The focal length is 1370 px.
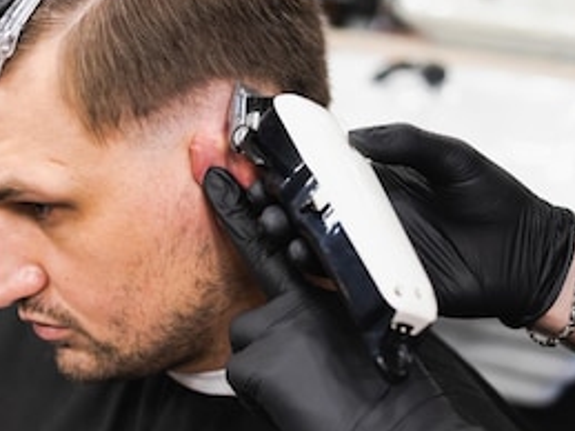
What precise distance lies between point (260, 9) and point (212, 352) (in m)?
0.37

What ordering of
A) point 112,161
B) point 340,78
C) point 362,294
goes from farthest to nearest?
1. point 340,78
2. point 112,161
3. point 362,294

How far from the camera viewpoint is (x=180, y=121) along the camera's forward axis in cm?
135

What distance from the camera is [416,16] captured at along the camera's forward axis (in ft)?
8.20

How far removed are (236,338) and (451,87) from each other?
1.19 metres

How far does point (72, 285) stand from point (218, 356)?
188 mm

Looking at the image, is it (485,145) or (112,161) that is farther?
(485,145)

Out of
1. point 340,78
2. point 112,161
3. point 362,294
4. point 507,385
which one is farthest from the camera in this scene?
point 340,78

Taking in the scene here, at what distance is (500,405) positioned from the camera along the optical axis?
156 centimetres

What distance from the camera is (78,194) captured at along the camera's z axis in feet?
4.44

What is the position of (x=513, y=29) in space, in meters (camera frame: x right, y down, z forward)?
(0.40, -0.33, 2.46)

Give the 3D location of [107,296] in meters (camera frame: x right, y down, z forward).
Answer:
(-0.18, 0.08, 1.40)

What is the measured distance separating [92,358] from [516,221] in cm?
46

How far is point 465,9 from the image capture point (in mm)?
2501

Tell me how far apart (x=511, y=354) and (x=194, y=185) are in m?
0.65

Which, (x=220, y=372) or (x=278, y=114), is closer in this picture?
(x=278, y=114)

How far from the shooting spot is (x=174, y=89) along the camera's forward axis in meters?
1.35

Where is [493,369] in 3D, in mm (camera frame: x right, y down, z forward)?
(277, 207, 1856)

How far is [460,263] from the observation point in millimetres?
1357

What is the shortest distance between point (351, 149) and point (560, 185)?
2.83ft

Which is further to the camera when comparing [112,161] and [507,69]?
[507,69]

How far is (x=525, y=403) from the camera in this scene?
1.88 m

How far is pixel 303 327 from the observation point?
3.77 feet
